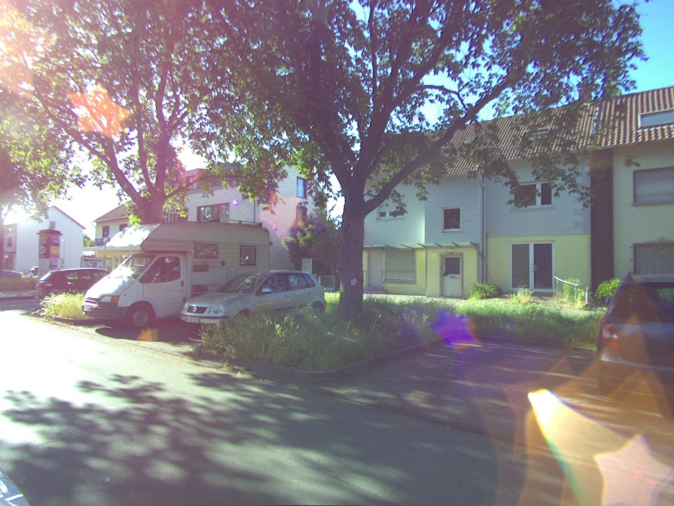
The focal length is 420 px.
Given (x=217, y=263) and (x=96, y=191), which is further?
(x=96, y=191)

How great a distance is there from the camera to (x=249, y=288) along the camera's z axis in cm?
1096

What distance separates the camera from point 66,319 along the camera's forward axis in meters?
11.1

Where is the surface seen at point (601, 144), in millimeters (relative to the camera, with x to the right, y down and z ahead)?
(5595, -2228, 9224)

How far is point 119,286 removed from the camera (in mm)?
9853

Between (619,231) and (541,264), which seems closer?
(619,231)

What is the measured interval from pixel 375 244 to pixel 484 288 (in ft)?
22.6

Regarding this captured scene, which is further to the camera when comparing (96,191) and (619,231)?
(619,231)

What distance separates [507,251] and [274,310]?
15816mm

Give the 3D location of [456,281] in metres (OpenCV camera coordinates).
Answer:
(6.02, 1.42, 21.63)

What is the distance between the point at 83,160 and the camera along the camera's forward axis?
49.8ft

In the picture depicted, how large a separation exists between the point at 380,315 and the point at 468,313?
4.38 meters

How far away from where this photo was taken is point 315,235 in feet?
88.3

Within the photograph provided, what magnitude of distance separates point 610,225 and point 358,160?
14.6 meters

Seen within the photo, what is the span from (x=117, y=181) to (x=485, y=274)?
1686 cm

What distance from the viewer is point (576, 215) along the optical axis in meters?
19.1

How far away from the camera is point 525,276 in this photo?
802 inches

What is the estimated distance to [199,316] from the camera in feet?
28.1

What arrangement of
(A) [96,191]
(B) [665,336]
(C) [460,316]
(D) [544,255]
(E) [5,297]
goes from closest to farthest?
(B) [665,336], (C) [460,316], (A) [96,191], (E) [5,297], (D) [544,255]

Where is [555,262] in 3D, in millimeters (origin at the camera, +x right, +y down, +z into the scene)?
(9881, 399, 19613)

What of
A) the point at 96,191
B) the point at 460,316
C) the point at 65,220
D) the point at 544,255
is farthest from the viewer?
the point at 65,220

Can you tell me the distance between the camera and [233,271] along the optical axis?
12.0 metres

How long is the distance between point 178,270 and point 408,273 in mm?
14999
